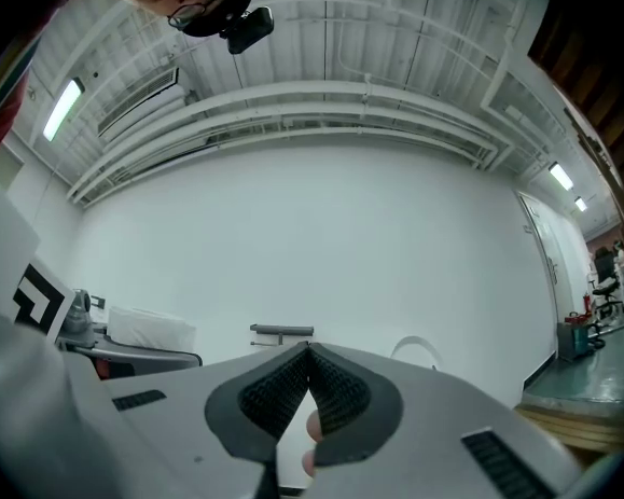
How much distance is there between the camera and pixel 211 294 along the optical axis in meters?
0.86

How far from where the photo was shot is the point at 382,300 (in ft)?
2.70

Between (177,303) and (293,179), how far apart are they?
1.21 meters

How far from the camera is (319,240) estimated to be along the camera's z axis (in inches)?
38.60

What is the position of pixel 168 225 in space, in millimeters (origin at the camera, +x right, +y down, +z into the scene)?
(-1201, -219, 1096)

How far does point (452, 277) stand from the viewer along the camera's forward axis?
858mm

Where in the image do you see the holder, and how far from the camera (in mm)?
(282, 332), 705 mm

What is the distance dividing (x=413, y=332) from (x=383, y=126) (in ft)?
5.50

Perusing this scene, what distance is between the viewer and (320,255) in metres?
0.94

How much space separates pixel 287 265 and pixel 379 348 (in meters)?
0.68

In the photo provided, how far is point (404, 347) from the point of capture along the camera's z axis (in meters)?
0.69

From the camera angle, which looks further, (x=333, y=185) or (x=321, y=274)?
(x=333, y=185)

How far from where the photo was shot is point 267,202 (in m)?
1.12

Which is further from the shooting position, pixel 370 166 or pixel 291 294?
pixel 370 166

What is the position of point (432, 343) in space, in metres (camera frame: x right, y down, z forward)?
(0.684, 0.514, 0.706)

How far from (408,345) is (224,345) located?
1.00m

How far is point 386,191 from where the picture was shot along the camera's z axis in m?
1.14
